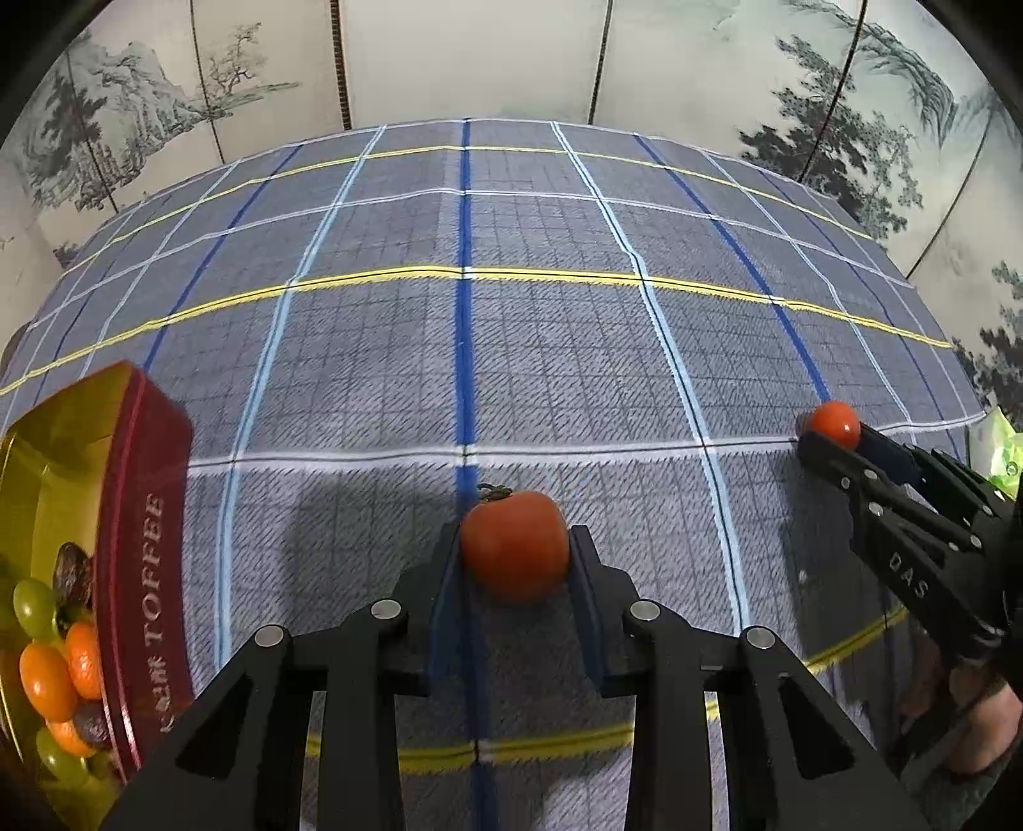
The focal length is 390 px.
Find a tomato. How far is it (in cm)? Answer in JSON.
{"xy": [513, 535], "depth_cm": 9.9}
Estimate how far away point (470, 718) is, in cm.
10.3
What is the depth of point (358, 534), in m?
0.131
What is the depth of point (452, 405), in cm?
16.0
